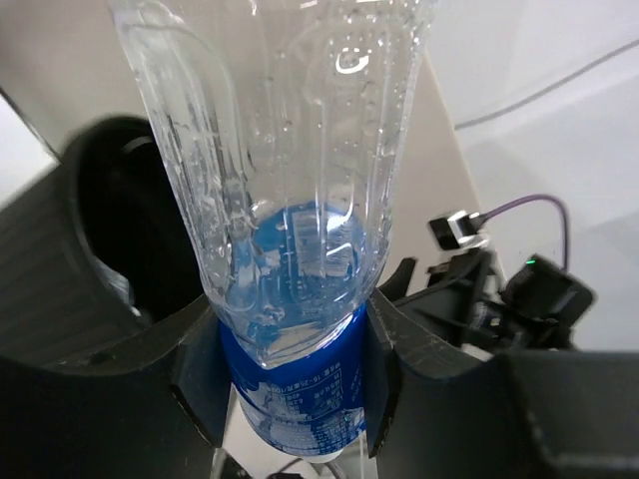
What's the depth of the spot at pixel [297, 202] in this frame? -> 0.086 m.
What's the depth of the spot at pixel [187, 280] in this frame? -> 0.509 m.
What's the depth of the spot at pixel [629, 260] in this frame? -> 1.223 m.
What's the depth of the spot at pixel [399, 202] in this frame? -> 0.634 m.
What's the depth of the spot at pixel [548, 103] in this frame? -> 1.031 m.
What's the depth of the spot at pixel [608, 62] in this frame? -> 0.969 m.
